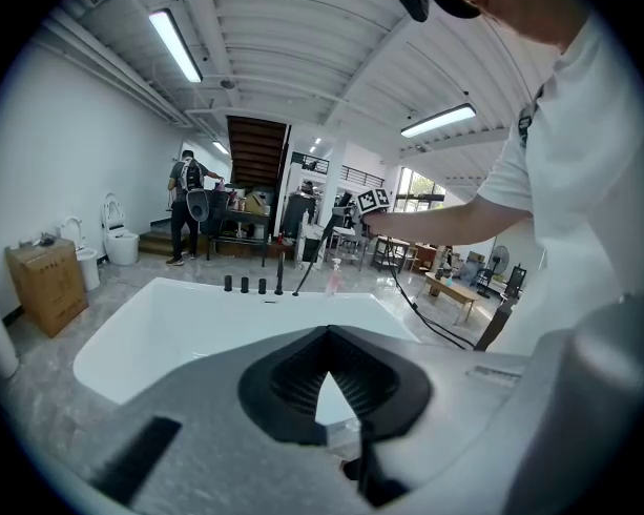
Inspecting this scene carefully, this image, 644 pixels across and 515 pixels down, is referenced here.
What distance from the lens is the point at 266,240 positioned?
2621mm

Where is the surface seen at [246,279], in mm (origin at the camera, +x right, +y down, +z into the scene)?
(-437, 128, 868)

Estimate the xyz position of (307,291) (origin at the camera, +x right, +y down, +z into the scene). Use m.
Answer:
(-0.206, 0.483, 2.212)

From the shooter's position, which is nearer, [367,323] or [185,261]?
[367,323]

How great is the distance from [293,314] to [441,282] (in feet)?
8.222

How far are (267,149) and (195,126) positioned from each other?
1.822 m

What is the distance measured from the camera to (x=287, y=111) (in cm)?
221.7

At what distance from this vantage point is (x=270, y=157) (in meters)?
3.552

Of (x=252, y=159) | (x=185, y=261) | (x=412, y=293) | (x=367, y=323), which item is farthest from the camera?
(x=252, y=159)

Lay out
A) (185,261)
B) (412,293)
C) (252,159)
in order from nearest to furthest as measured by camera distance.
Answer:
(185,261)
(412,293)
(252,159)

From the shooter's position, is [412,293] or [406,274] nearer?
[412,293]

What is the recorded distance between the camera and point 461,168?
9.015ft

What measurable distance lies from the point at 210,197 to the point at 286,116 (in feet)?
6.756

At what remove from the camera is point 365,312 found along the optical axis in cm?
101.0

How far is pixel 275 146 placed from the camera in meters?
3.212

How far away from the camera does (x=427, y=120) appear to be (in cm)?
140.7

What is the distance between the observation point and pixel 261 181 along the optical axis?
425.1 centimetres

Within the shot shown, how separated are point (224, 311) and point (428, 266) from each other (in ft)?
17.070

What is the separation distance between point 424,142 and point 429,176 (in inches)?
58.62

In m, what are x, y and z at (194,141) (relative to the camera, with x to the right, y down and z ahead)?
(-3.569, -3.209, 3.078)

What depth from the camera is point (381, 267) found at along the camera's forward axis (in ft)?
12.665

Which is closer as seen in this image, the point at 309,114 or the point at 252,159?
the point at 309,114

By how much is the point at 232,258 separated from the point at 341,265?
2268mm
